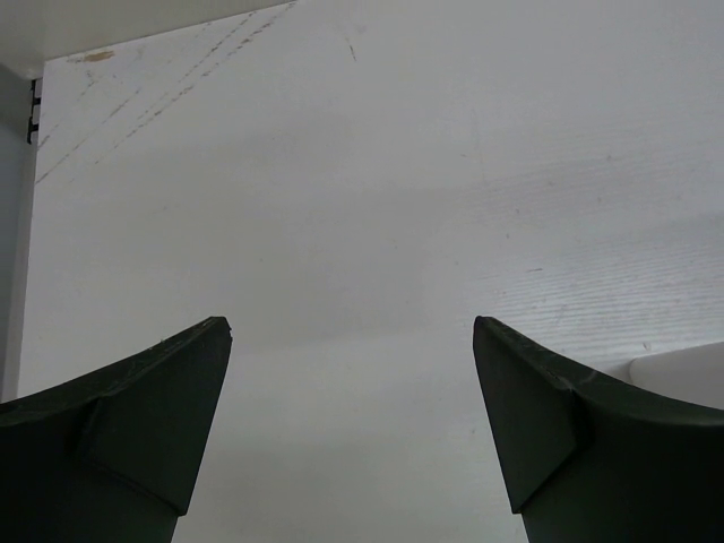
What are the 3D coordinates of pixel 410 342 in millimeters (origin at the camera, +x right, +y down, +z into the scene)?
(30, 44, 301)

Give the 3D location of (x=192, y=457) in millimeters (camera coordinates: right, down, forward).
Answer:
(-47, 49, 119)

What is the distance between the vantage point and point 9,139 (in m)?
0.41

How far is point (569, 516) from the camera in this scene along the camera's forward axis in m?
0.08

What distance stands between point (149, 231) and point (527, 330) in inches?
11.63

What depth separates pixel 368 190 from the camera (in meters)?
0.33

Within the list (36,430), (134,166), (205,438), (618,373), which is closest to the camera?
(36,430)

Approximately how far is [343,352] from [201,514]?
0.14 m

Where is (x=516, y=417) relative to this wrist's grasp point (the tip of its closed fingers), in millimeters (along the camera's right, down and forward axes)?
(42, 18, -43)

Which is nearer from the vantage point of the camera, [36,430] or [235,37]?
[36,430]

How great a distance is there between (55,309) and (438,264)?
0.992 feet

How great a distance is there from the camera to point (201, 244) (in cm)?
34.3

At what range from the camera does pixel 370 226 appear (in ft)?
1.06

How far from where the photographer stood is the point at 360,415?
29.5 cm

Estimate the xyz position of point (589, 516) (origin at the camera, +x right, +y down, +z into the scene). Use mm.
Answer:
(38, 40, 74)

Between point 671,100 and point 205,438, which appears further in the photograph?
point 671,100

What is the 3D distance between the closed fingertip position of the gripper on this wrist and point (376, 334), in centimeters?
15.9

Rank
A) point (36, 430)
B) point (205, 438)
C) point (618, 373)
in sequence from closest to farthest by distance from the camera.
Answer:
point (36, 430), point (205, 438), point (618, 373)

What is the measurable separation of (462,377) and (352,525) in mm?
117

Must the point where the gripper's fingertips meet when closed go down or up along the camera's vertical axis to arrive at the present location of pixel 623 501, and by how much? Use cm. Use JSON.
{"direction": "down", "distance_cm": 1.7}

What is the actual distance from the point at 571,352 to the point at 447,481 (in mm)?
114

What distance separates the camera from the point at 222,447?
30.4cm

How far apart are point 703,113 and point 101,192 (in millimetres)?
464

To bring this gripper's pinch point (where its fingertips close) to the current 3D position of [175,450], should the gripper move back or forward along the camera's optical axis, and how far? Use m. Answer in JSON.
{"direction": "back", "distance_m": 0.041}

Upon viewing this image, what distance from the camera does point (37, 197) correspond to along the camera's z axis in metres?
0.38

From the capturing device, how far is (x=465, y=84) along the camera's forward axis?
0.34 m

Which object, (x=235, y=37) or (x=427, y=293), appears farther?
(x=235, y=37)
